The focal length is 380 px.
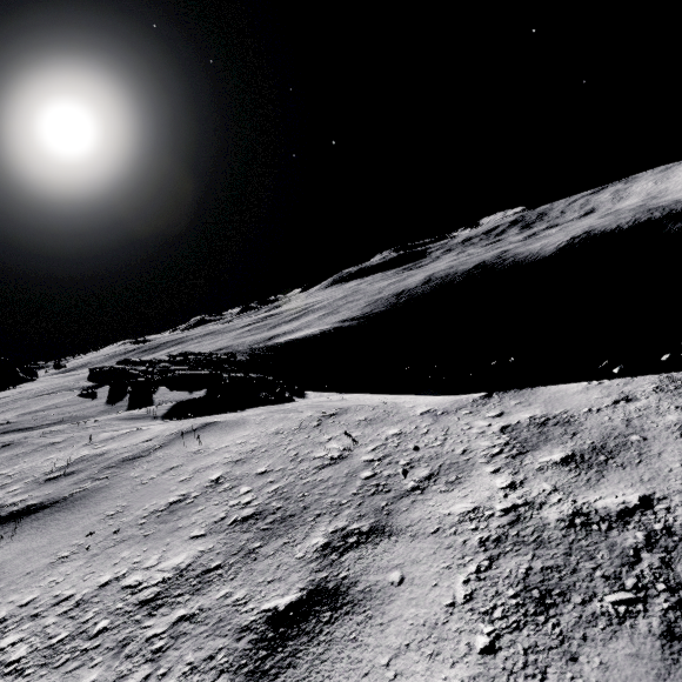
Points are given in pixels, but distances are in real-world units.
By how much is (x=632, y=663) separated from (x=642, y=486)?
0.77 meters

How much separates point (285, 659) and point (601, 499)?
1.18 m

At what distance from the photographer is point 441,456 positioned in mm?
2021

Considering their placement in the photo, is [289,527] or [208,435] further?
[208,435]

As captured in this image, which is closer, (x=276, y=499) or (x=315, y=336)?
(x=276, y=499)

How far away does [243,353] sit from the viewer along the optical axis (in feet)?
157

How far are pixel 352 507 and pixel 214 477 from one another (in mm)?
1188

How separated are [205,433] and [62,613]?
2.15 m

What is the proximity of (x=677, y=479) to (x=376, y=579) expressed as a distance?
45.3 inches

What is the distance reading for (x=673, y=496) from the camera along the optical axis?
4.09ft

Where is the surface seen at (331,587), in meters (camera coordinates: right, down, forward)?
(-0.03, 0.84, 1.26)

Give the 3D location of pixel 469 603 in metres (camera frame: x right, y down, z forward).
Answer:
(0.36, 0.75, 1.04)

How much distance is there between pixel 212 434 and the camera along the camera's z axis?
356cm

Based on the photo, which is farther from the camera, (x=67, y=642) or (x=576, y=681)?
(x=67, y=642)

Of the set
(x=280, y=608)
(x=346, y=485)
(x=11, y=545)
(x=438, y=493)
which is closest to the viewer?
(x=280, y=608)

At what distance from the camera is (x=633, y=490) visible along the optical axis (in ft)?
4.37

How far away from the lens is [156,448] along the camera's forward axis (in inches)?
140

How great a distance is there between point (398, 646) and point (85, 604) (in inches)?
53.3

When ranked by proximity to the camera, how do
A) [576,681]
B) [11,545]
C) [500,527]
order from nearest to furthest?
1. [576,681]
2. [500,527]
3. [11,545]

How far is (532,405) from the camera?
238 centimetres

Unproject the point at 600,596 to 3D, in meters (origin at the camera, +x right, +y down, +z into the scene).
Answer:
(0.68, 0.67, 0.95)

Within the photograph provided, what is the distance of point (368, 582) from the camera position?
1234 mm

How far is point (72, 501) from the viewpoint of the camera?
2763mm
